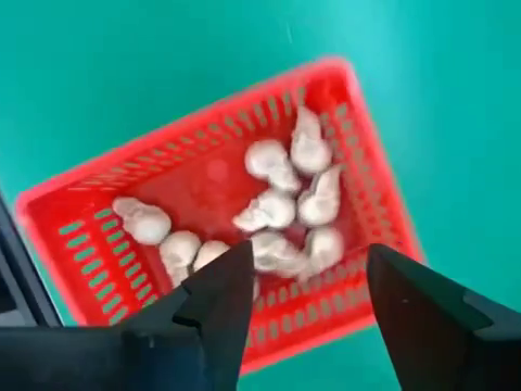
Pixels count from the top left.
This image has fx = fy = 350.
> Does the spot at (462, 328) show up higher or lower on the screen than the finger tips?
Lower.
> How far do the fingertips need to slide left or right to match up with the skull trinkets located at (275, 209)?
Left by 1.3 cm.
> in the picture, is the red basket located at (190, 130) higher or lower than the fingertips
Higher.
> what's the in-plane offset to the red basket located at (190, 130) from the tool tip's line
Left by 4.5 cm and up by 3.2 cm.
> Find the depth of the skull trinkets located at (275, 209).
16.9 cm.
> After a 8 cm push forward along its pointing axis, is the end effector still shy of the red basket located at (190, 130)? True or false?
False.
